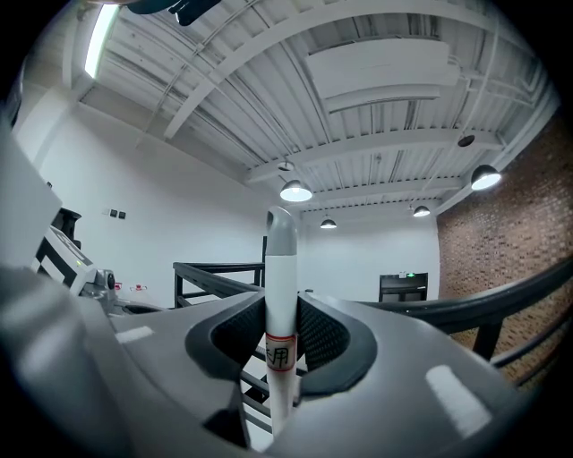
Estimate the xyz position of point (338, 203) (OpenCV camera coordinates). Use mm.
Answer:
(2083, -873, 4917)

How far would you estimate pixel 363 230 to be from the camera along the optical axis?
184.53 inches

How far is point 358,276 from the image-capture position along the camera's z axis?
4.43m

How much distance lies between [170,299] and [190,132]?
278.4cm

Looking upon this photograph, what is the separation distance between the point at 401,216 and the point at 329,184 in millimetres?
3181

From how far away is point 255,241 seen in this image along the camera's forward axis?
3.25 metres

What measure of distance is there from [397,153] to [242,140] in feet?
10.09

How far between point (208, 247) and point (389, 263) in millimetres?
5479

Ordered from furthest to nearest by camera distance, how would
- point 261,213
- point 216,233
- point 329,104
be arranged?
1. point 261,213
2. point 216,233
3. point 329,104

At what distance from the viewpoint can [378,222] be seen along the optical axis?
447.0cm

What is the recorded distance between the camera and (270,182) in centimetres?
359.4

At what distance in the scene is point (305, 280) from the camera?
5.30 metres

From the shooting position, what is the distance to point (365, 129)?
1712 mm

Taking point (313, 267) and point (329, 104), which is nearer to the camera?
point (329, 104)

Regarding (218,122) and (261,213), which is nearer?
(218,122)

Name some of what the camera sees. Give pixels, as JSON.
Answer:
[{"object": "broom", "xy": [279, 278]}]

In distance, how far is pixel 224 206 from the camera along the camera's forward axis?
2528 mm

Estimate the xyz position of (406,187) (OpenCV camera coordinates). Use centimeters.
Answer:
(330.9, -105.2, 283.4)
